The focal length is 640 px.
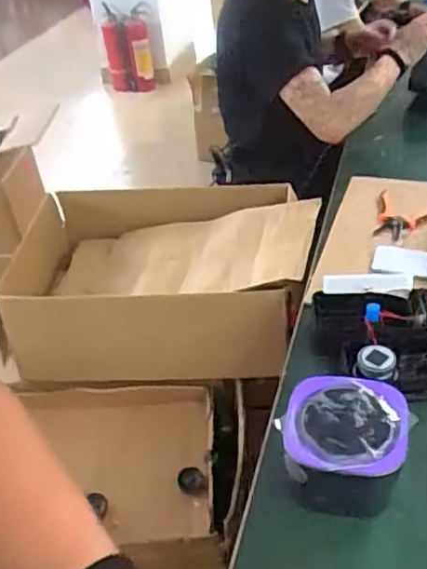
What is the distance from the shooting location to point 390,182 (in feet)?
4.480

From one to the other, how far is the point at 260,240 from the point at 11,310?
53.2 centimetres

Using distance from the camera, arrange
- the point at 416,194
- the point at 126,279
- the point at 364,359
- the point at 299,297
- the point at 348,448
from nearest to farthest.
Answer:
the point at 348,448 < the point at 364,359 < the point at 299,297 < the point at 416,194 < the point at 126,279

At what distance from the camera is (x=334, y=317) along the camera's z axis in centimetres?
100.8

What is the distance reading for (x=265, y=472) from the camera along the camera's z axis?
2.683 ft

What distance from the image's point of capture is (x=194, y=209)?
148.9 centimetres

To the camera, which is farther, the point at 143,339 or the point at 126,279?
the point at 126,279

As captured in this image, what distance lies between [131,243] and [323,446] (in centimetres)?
92.5

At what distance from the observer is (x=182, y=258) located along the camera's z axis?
1.466 meters

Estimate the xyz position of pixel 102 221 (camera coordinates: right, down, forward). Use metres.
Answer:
(-0.266, -0.152, 1.566)

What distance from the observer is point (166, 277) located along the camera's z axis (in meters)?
1.484

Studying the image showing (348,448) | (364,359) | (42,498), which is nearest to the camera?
(42,498)

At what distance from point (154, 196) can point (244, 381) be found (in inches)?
19.89

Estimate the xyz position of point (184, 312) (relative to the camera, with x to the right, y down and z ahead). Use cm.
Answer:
(-5.3, 5.2, 119.0)

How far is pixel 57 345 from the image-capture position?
1.287 m

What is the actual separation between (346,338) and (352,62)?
3.700 ft

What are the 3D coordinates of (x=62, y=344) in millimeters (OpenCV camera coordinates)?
(-297, 118, 1282)

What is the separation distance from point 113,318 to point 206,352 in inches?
7.40

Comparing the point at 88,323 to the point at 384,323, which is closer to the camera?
the point at 384,323

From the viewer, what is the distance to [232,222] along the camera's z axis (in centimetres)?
144.4

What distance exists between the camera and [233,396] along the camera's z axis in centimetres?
127.7

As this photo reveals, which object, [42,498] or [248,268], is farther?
[248,268]

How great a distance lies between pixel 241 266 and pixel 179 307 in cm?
27.3
